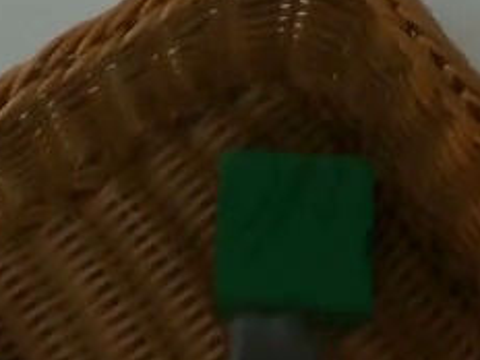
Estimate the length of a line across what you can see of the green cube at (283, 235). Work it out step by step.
Physical size ≈ 4.8 cm
Edges: (215, 232), (370, 241)
Apparent size = √((370 − 215)² + (241 − 232)²) = 155 px
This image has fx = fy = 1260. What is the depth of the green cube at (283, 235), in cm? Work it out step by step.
Depth = focal length × physical size ÷ apparent size = 1260 × 4.8 ÷ 155 = 39.0 cm
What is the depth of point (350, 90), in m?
0.453
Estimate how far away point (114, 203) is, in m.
0.457
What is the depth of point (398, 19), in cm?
41.8
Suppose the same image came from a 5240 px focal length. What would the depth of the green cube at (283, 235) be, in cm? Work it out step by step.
Depth = focal length × physical size ÷ apparent size = 5240 × 4.8 ÷ 155 = 162.3 cm
